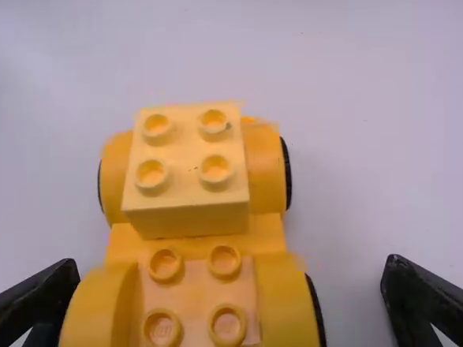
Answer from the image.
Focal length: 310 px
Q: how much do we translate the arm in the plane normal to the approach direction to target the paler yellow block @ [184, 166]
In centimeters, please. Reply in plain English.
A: It needs 1.3cm to the left and 3.6cm up.
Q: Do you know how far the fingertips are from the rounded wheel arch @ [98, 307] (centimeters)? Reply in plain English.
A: roughly 4.0cm
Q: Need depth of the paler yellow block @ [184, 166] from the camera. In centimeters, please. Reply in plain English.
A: I'd say 8.2cm.
